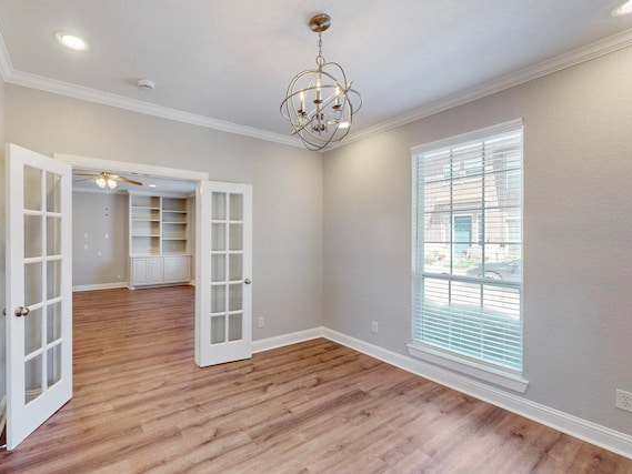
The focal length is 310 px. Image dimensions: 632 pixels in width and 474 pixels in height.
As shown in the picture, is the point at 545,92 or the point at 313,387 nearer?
the point at 545,92

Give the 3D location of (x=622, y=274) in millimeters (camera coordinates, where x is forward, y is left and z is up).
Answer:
(2110, -2067, -255)

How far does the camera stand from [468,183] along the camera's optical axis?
295 centimetres

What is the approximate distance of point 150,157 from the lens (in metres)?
3.25

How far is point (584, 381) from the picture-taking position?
7.41 feet

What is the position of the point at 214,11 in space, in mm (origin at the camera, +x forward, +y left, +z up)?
(1867, 606, 1349)

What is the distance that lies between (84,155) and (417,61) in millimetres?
3019

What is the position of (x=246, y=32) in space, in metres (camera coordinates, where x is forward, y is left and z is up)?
(2.06, 0.46, 1.35)

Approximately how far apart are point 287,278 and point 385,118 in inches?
92.5

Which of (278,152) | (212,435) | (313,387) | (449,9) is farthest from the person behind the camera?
(278,152)

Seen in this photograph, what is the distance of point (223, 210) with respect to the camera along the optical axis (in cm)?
368

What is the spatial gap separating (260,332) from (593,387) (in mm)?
3223

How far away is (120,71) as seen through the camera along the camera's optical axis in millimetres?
2567

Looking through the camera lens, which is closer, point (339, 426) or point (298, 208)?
point (339, 426)

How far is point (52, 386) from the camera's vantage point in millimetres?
2514

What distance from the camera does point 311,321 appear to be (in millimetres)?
4468

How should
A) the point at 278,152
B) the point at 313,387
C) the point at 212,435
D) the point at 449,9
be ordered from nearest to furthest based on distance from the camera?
the point at 449,9 < the point at 212,435 < the point at 313,387 < the point at 278,152

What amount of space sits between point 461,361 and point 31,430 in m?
3.52

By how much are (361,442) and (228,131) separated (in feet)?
11.2

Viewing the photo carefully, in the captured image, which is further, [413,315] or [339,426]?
[413,315]

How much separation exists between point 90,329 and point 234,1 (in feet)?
16.7

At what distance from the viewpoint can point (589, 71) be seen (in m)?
2.25

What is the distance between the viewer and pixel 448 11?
6.11ft
